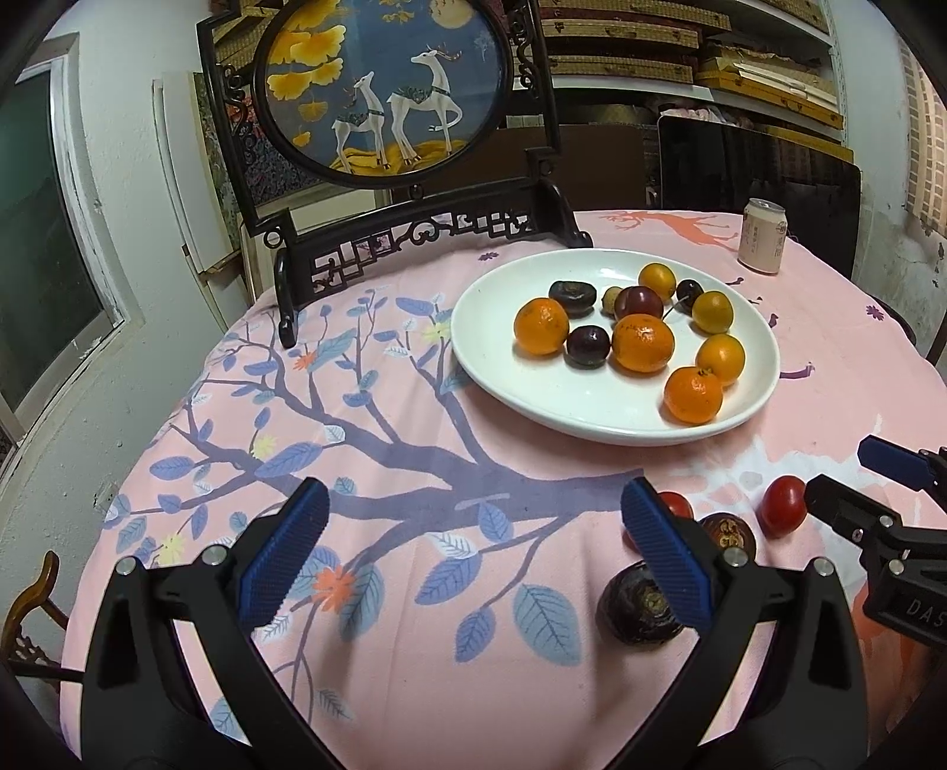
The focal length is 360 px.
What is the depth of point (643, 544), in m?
0.092
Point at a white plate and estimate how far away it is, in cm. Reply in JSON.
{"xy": [603, 404], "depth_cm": 22.3}
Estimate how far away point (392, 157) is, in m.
0.357
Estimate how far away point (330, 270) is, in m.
0.410
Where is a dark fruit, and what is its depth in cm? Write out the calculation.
Position in the image: (590, 343)
Endpoints: (588, 325), (588, 367)
Size in pixels = 367 - 325 = 42 px
Actual size ≈ 2.9 cm
Depth = focal length · actual size / size in pixels = 360 · 2.9 / 42 = 24.9 cm
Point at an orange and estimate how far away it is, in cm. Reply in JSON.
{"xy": [643, 340], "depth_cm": 22.0}
